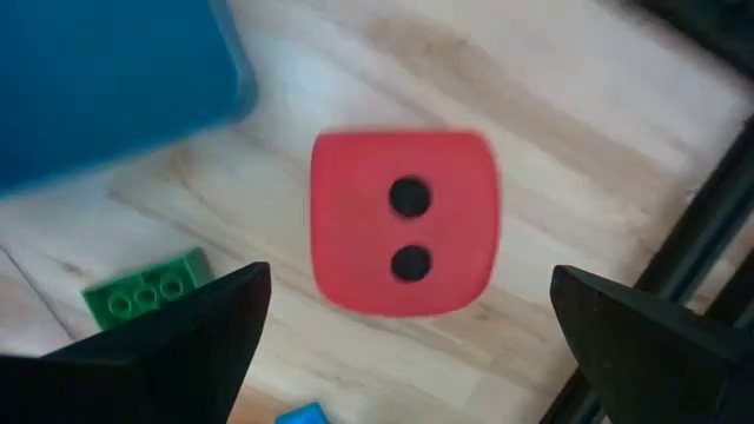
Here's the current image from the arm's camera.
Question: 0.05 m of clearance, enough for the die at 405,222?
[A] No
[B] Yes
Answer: [A]

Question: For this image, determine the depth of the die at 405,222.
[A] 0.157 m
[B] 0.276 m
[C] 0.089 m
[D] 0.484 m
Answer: [A]

